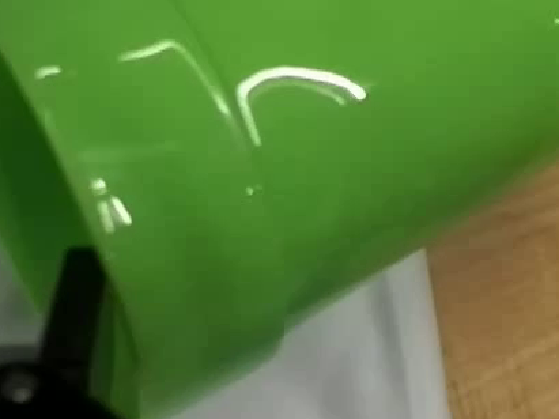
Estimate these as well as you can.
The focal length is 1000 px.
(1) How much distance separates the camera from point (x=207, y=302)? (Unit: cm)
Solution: That's 15.7 centimeters.
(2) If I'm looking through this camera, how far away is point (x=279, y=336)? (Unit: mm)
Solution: That's 172 millimeters.
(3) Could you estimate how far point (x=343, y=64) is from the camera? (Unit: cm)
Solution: Close to 16.6 centimeters.
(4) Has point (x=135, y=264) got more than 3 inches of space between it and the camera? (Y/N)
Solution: Y
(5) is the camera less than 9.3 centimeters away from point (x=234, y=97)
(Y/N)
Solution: N
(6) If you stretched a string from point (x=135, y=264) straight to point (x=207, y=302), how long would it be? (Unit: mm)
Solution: Close to 15 millimeters.
